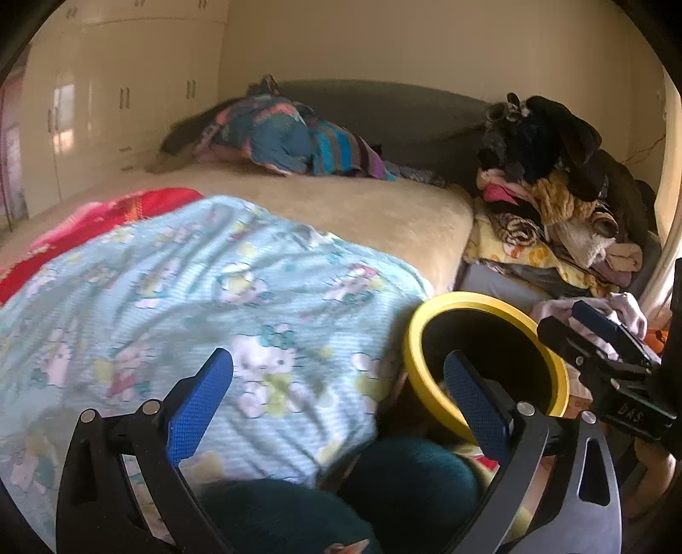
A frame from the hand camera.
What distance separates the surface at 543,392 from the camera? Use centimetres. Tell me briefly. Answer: 27.9 cm, roughly.
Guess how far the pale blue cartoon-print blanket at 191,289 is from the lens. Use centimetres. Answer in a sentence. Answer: I'd say 37.0 cm.
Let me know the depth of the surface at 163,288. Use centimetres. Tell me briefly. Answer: About 34.6 cm.
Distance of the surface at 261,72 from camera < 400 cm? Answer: Yes
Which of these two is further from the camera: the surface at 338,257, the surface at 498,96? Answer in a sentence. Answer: It would be the surface at 498,96.
